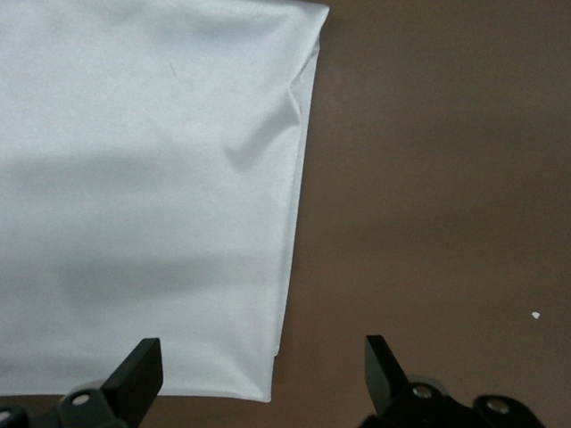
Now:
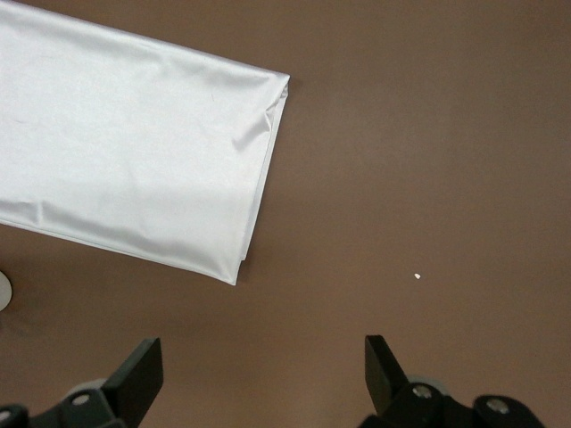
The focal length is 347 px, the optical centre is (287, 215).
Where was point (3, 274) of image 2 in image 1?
out of view
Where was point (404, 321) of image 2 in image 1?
[520, 380]
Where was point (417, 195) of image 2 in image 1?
[536, 197]
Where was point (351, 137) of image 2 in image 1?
[434, 116]
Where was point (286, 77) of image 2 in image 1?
[324, 11]
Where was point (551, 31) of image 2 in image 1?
out of view
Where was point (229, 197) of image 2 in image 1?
[237, 256]
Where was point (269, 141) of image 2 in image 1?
[300, 143]
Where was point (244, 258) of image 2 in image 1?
[277, 350]
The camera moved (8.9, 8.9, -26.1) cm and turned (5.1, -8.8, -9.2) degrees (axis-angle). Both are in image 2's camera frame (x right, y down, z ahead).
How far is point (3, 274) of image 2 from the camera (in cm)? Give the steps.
Match in image 1: out of view, so can't triangulate
Depth by eye ≈ 58.3 cm
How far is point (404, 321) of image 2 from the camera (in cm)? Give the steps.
Match in image 1: (520, 380)
Lens distortion: small
With the camera's turn undone = (520, 380) rotated by (-5.1, 8.8, 9.2) degrees = (584, 491)
Shift in x = 584 − 404 = 180 px
Pixels from centre = 584 − 287 = 297 px
Depth = (focal length × move right − pixels from centre × move ahead) / shift = (347 × 8.9 − 297 × (-26.1)) / 180 = (3088.3 − (-7751.7)) / 180 = 10840 / 180 = 60.2 cm
